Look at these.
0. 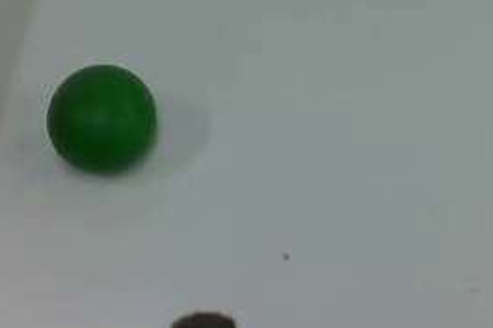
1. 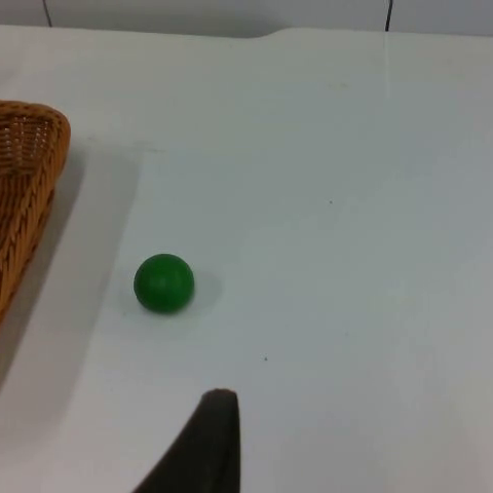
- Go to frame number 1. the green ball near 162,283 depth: 45.2cm
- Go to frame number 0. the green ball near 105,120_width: 4.4cm
